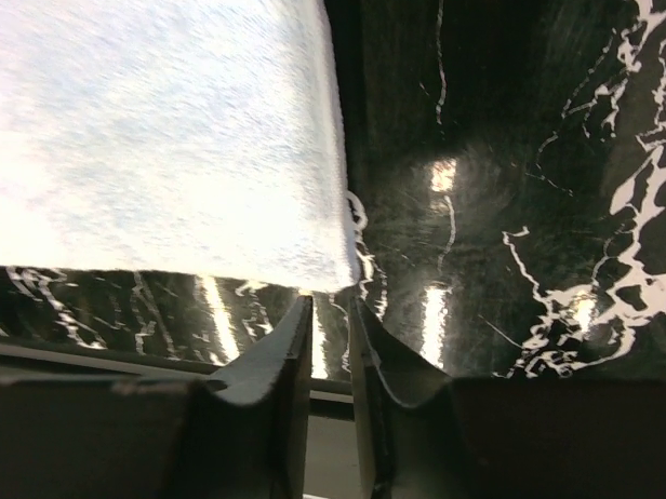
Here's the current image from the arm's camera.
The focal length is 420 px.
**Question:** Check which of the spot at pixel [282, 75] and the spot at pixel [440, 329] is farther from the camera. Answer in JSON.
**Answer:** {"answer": "spot at pixel [440, 329]"}

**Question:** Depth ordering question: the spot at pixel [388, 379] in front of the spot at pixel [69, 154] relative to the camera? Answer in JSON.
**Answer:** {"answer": true}

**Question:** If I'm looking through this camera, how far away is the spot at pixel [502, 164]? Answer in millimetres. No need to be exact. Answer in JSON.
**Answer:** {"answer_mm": 172}

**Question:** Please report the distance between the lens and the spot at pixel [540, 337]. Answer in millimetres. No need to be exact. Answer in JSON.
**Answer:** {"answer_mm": 219}

